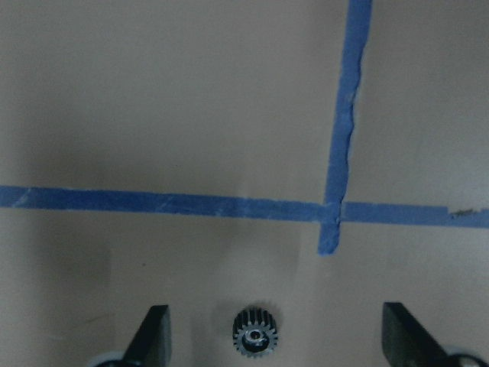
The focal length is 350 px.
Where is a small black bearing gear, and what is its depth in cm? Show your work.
Pixel: (255, 338)
Edge pixels: (233, 332), (276, 332)
Span in pixels = 276 - 233 = 43 px
Physical span: about 2.1 cm
Depth = focal length * physical span / span in pixels = 350 * 2.1 / 43 = 17.1 cm
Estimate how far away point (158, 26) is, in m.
0.142
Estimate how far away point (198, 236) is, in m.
0.166
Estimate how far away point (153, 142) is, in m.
0.154
